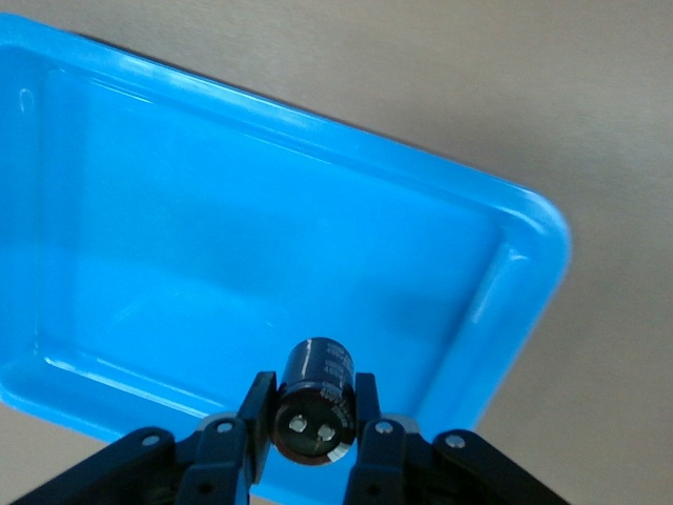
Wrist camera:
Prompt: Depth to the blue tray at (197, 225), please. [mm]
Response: Roughly 256 mm from the viewpoint.

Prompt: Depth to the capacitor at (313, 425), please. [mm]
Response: Roughly 139 mm from the viewpoint.

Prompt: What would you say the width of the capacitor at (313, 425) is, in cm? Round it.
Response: Something like 3 cm.

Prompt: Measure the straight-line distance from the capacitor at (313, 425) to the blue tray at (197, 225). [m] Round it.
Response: roughly 0.16 m

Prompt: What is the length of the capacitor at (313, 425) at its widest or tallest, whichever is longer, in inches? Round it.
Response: It measures roughly 2 in.

